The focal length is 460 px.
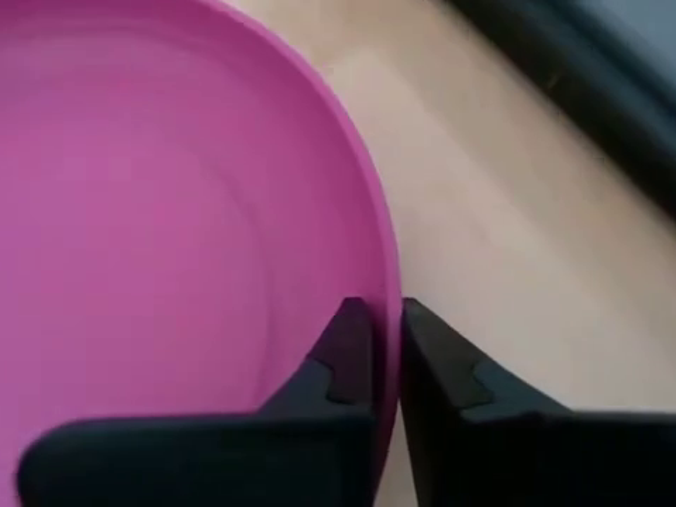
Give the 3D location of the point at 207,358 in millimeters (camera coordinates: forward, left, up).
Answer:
(122, 35, -28)

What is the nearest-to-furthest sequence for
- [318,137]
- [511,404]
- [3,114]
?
[511,404]
[318,137]
[3,114]

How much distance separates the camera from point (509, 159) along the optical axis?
0.14 m

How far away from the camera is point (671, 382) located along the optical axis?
11.7cm

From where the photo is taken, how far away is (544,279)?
12.6cm

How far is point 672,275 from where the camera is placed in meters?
0.12

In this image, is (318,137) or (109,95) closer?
(318,137)

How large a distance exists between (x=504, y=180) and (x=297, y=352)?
0.08 metres

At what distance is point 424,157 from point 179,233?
76 millimetres

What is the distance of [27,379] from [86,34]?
0.347 ft

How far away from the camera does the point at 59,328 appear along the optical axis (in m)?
0.13

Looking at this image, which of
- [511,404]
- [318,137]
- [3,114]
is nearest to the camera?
[511,404]

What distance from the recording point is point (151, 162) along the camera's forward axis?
13.9cm

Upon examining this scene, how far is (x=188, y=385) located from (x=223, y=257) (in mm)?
36

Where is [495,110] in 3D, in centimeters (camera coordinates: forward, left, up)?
(14.2, -4.9, 4.4)

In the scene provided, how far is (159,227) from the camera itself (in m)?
0.13

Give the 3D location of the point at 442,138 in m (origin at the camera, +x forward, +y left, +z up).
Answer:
(0.139, -0.032, 0.035)

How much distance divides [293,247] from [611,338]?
8.8cm

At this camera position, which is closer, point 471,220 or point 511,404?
point 511,404

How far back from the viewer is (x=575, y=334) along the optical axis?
121 millimetres

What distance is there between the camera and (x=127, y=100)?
143mm

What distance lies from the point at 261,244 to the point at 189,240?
21mm

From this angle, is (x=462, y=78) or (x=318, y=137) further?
(x=462, y=78)
